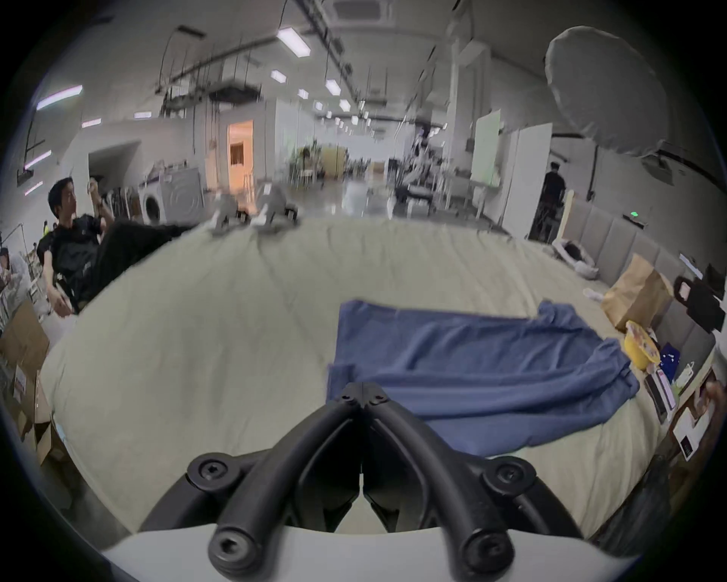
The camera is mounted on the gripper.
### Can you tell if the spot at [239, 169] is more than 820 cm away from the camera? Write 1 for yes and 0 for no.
0

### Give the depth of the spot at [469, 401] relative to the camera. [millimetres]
I'd estimate 221 mm.

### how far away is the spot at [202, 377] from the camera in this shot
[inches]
Its depth is about 8.2 in.

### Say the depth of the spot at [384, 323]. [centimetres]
34.4 cm, roughly.

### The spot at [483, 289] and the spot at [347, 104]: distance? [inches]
About 285.1 in, straight-line.

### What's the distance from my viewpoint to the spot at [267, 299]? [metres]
Estimated at 0.367 m.

